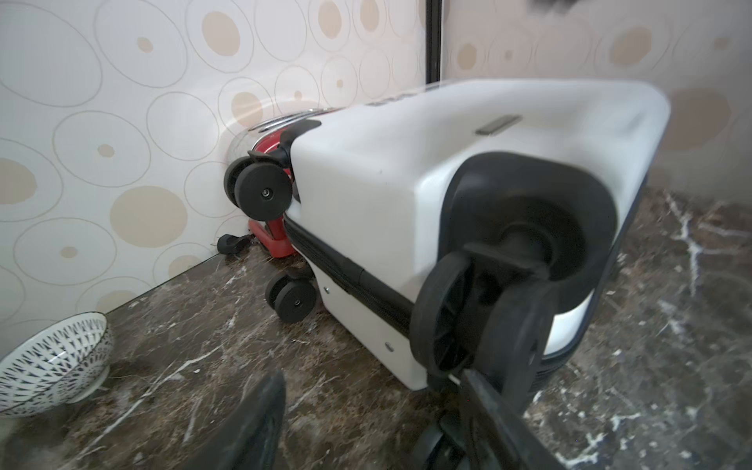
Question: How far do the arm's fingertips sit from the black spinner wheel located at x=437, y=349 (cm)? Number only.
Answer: 3.8

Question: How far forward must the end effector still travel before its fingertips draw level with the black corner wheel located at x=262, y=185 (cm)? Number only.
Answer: 19.6

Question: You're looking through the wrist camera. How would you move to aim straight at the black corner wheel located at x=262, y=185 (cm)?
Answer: 11.1 to the left, 0.9 up

